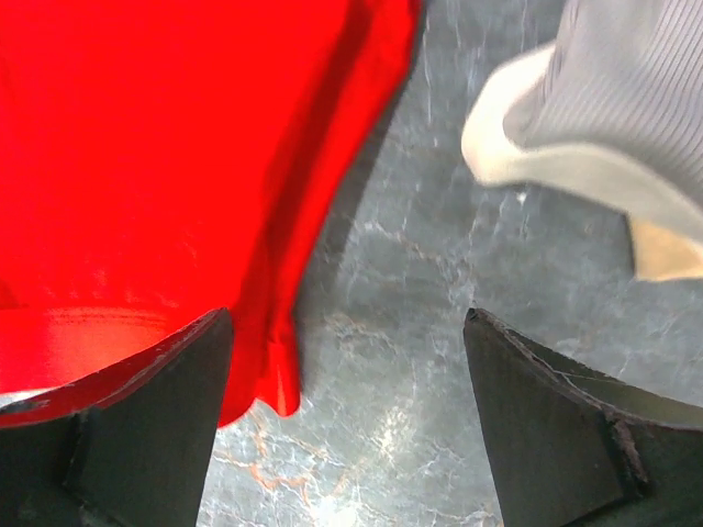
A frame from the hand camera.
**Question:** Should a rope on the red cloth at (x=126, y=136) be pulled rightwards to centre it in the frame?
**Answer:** yes

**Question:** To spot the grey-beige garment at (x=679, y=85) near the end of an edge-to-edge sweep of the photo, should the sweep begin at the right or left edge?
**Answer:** left

